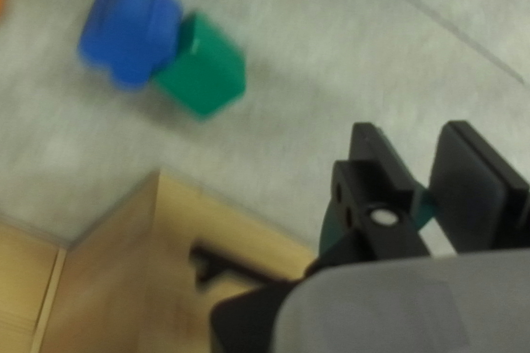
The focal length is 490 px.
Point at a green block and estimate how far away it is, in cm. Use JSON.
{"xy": [204, 77], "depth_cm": 24.5}
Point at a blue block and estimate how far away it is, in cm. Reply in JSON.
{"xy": [128, 44], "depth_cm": 22.3}
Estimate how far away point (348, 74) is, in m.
0.283
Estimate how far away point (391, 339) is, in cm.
7.0
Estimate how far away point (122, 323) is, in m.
0.281
